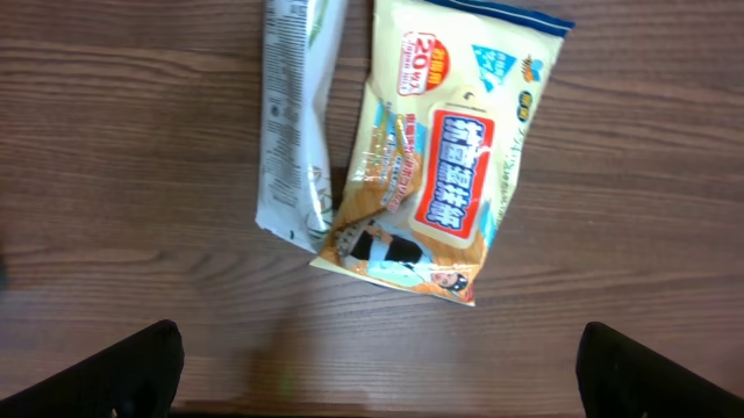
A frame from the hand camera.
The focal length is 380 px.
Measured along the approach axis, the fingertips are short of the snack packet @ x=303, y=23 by 16.2 centimeters.
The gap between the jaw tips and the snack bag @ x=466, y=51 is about 20.4 centimeters.
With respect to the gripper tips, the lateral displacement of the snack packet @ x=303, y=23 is 3.8 centimeters to the left.
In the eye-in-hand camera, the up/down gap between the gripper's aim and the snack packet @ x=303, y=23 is 7.3 centimeters up.
